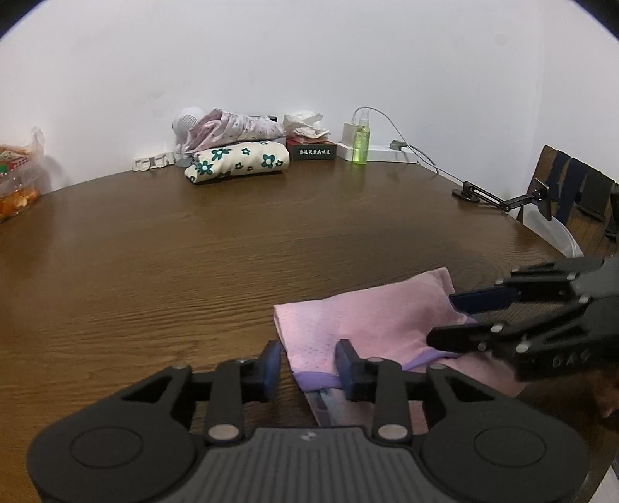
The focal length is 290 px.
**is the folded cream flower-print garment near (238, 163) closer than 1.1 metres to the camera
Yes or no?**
Yes.

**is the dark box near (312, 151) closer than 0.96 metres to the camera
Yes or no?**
Yes.

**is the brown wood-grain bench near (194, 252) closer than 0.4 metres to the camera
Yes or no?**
Yes.

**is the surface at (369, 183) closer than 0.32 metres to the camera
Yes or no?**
No.

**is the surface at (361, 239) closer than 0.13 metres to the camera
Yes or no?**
No.

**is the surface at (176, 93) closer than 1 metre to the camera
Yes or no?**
Yes.

